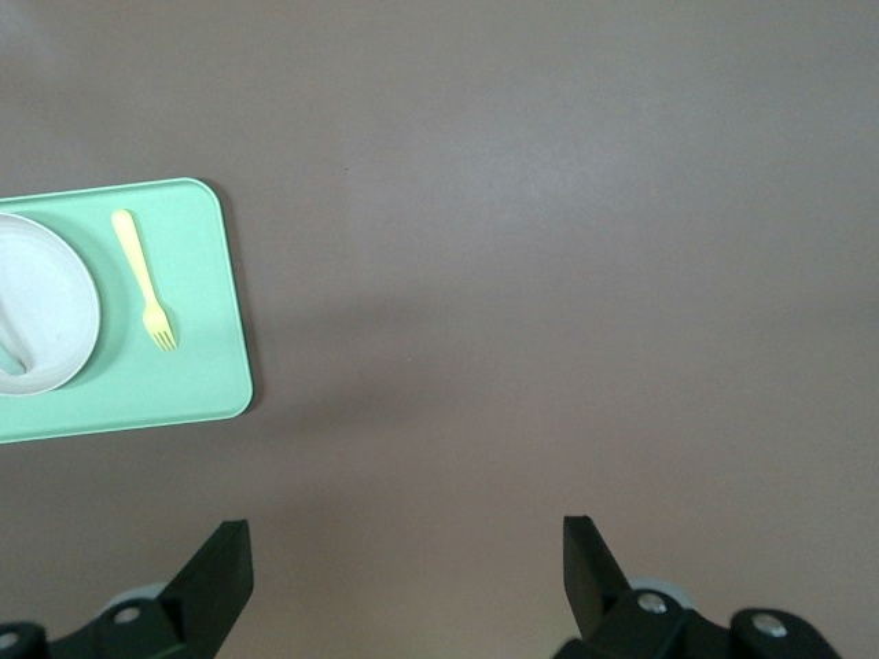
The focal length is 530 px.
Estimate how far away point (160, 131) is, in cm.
55.2
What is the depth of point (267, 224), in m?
0.570
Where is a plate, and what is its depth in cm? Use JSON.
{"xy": [41, 309], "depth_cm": 58.1}
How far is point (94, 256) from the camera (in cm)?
57.3
